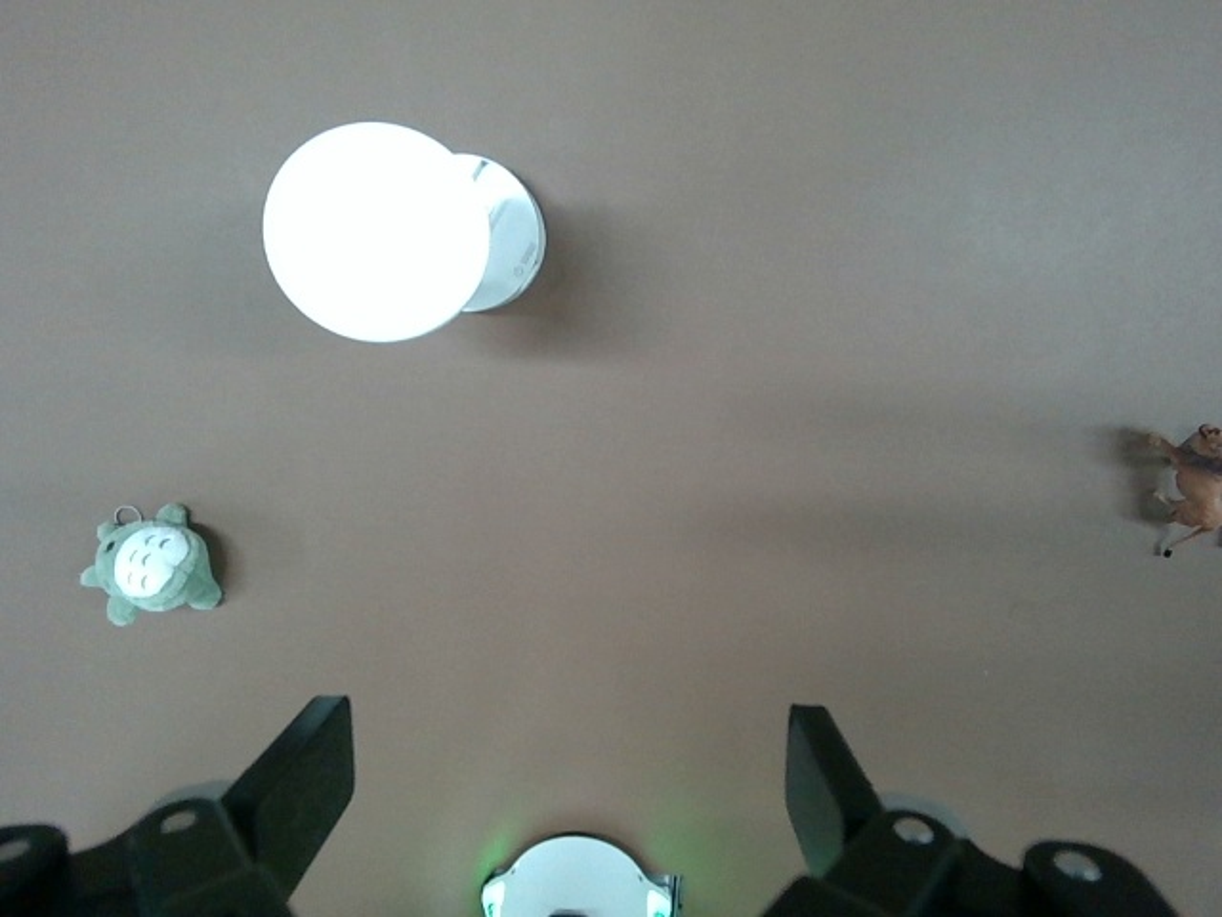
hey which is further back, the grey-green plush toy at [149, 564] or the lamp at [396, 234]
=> The grey-green plush toy.
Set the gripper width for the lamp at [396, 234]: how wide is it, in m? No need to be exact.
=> 0.11 metres.
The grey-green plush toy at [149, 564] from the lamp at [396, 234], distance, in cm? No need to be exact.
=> 40 centimetres.
